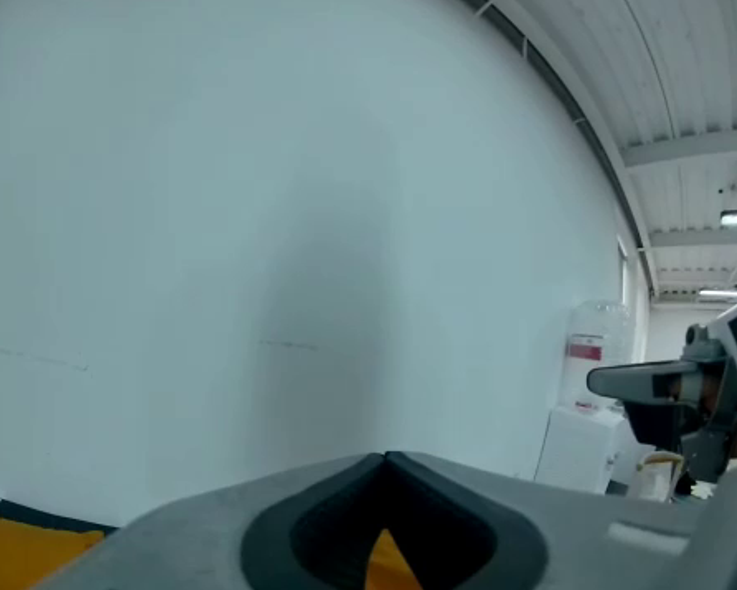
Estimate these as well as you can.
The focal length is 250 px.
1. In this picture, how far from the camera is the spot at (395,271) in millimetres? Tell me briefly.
512 mm from the camera.
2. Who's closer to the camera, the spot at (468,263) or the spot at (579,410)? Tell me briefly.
The spot at (468,263) is closest.
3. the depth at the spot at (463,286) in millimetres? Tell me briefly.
Roughly 601 mm from the viewpoint.
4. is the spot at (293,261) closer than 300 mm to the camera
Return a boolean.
False
